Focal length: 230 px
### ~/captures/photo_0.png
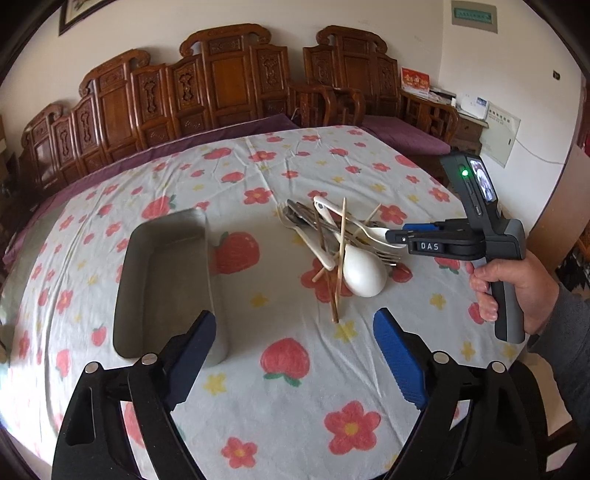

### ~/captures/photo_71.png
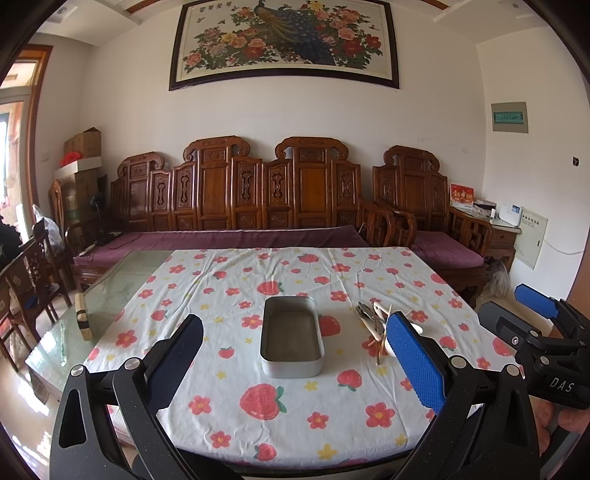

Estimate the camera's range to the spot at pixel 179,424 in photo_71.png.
about 267 millimeters
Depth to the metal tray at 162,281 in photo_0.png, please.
about 276 millimeters
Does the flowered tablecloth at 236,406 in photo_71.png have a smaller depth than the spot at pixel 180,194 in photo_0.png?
yes
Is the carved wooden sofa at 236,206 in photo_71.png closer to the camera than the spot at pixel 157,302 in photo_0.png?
no
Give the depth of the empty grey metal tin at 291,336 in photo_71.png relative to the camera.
about 499 millimeters
